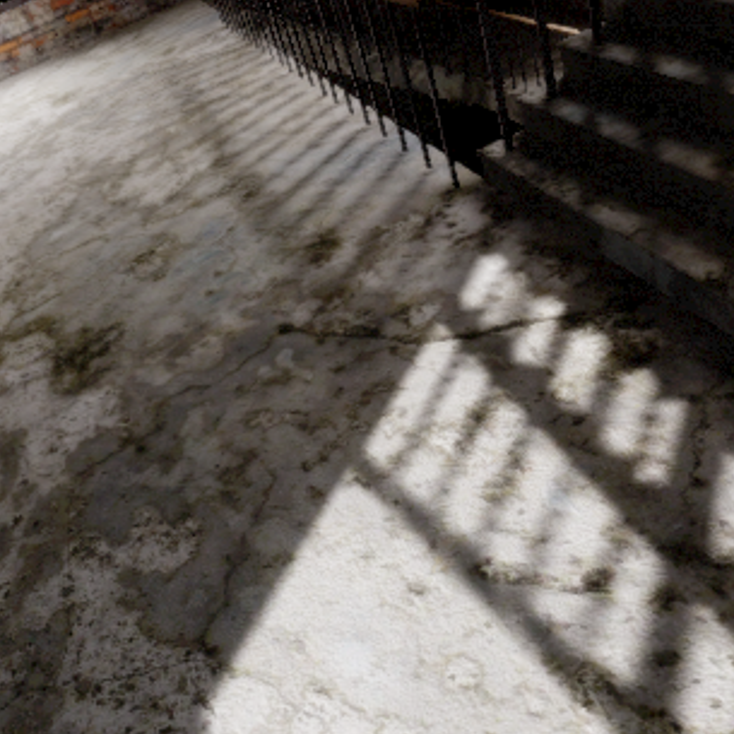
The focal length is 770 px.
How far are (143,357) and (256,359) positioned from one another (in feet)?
1.74

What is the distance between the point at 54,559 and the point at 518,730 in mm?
1366

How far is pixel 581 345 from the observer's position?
2.37 m

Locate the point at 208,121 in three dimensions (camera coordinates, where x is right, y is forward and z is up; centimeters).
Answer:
(-110, 505, 169)

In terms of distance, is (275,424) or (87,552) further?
(275,424)

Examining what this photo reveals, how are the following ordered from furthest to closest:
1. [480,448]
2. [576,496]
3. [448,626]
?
[480,448] → [576,496] → [448,626]

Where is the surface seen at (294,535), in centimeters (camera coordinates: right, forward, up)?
(-21, 207, -44)

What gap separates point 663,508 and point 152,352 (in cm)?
188

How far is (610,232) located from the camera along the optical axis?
2.54 metres

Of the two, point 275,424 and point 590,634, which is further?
point 275,424

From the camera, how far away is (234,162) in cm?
431

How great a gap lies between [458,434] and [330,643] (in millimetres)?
687

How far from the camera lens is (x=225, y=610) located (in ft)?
6.37

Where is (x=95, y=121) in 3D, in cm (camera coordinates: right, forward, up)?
(-226, 595, 204)

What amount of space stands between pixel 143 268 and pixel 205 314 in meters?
0.70

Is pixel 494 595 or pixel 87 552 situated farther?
pixel 87 552

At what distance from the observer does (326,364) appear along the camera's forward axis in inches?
103

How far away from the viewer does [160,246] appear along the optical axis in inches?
146

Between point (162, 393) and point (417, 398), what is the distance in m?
0.95

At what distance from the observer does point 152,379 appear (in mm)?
2815

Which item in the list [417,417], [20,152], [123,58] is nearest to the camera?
[417,417]

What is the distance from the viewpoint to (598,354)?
2326 mm

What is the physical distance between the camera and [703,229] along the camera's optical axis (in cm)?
241
